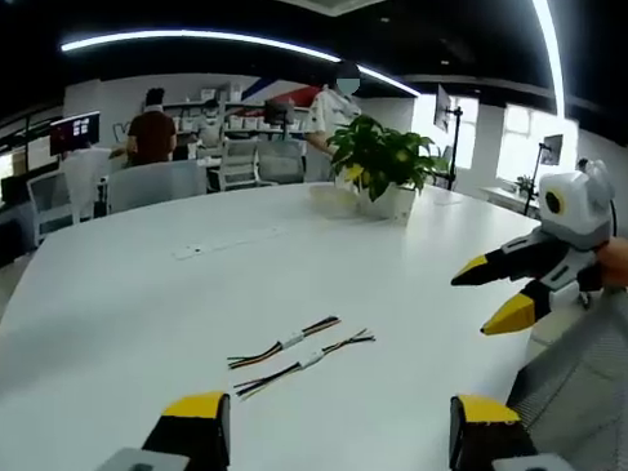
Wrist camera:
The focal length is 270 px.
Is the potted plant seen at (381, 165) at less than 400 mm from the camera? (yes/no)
no
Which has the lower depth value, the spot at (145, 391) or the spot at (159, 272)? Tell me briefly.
Closer: the spot at (145, 391)
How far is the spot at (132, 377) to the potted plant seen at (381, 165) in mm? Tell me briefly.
779 mm
